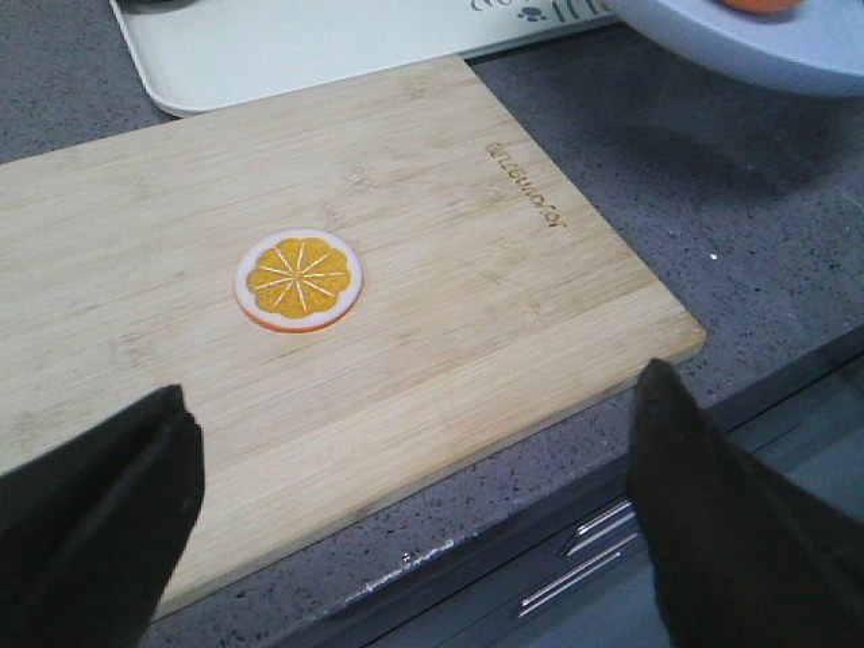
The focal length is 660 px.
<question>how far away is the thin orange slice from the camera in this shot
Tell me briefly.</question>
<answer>That's 30.2cm.</answer>
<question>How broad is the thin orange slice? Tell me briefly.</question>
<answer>Something like 5.7cm.</answer>
